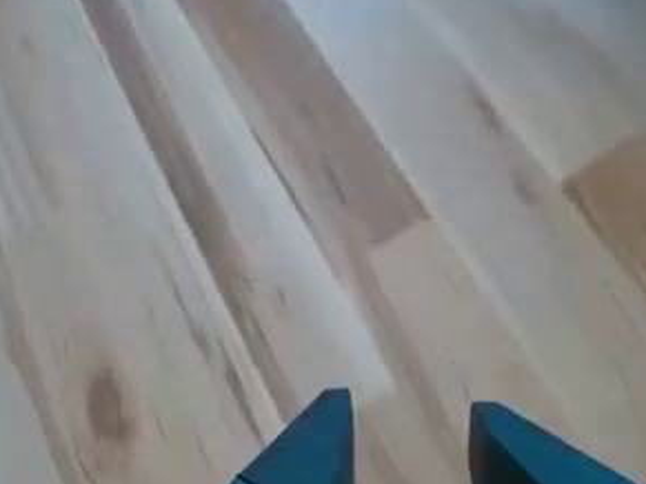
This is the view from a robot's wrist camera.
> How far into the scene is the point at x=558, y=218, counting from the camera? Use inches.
10.1 in
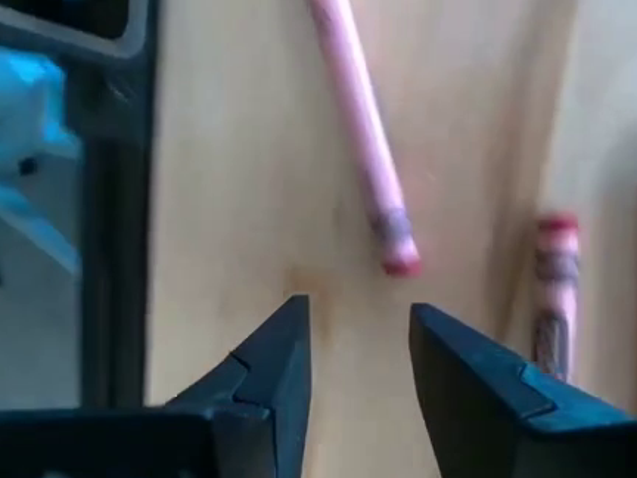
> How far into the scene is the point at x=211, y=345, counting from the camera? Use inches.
5.2 in
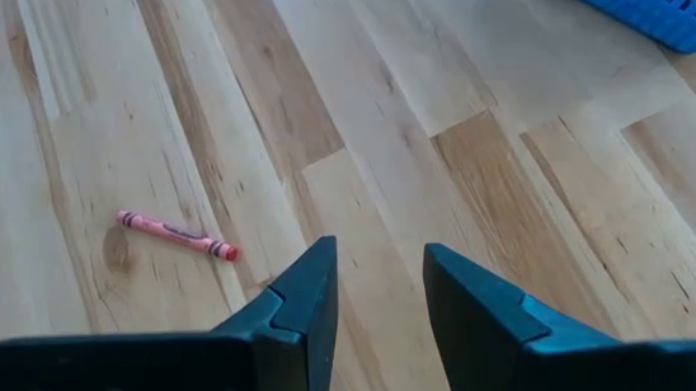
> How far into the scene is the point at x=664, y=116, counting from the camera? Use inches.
8.5 in
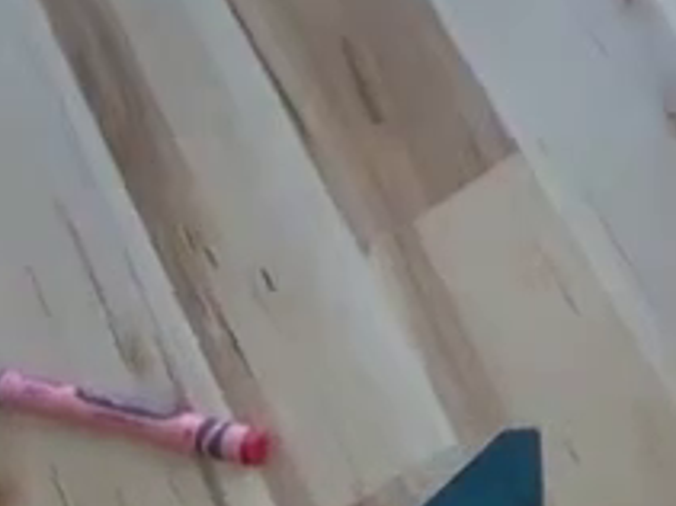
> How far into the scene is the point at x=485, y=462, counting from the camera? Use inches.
3.7 in
